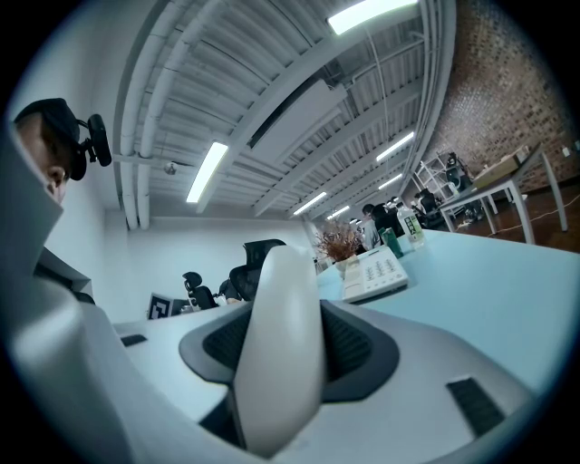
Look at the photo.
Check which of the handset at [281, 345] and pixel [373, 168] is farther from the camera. It's pixel [373, 168].
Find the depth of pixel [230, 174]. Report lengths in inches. 103.8 in from the camera.
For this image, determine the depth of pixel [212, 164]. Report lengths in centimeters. Estimated at 152.1 cm.
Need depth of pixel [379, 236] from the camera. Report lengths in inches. Around 55.0 in.
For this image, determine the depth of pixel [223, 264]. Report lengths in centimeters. I'd say 297.5 cm.
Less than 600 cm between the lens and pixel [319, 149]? yes
